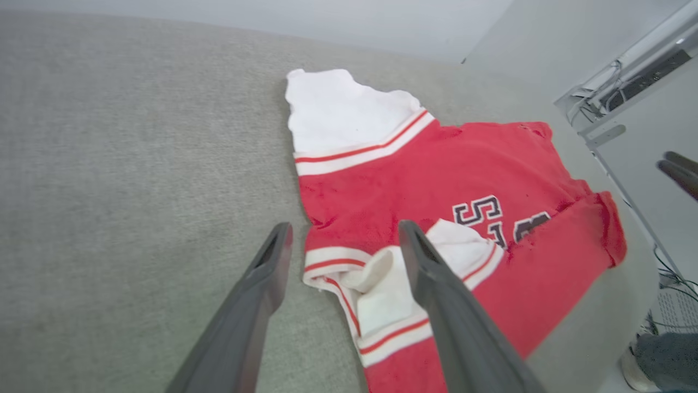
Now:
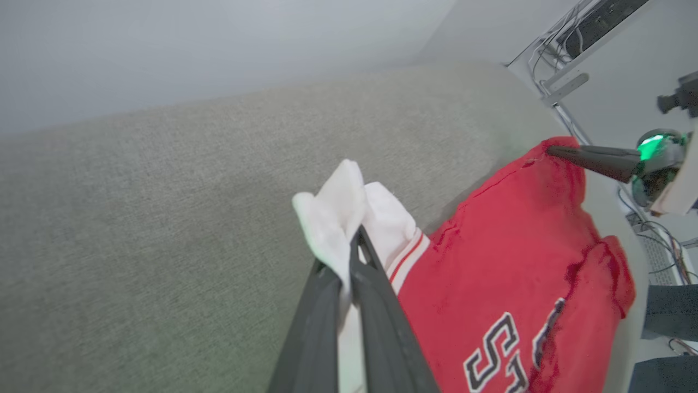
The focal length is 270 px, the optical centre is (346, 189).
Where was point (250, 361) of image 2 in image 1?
[275, 139]
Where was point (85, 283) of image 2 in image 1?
[171, 74]
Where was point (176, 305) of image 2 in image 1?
[229, 99]
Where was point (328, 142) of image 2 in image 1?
[340, 50]
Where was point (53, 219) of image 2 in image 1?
[152, 41]
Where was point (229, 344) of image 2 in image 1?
[262, 127]
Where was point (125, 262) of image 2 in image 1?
[197, 71]
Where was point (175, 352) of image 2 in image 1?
[226, 120]
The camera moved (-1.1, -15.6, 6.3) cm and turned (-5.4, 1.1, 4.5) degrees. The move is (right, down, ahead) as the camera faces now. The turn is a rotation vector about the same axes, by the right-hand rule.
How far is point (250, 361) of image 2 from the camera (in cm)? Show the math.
Same point in image 1: (275, 139)
Lens distortion: small
With the camera's turn undone = (275, 139) rotated by (5.4, -1.1, -4.5) degrees = (263, 118)
Disparity in y = 118 - 361 = -243 px
Pixels from centre = 118 - 189 = -71 px
Depth = (focal length · move down - pixels from centre · move ahead) / disparity = (270 · (-15.6) - (-71) · 6.3) / (-243) = (-4212 - (-447.3)) / (-243) = -3764.7 / (-243) = 15.5 cm
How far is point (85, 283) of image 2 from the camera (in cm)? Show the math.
Same point in image 1: (171, 74)
Lens distortion: too large to triangulate
Depth by eye ≈ 14.5 cm
